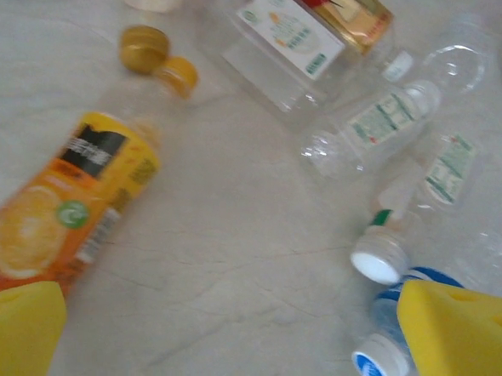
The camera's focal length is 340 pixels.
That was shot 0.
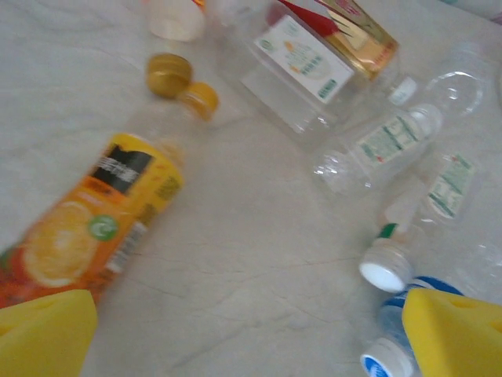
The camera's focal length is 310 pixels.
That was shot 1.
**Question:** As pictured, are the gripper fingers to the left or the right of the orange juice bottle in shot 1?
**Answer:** Right.

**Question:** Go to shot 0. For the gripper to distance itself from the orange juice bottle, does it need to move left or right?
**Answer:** Right.

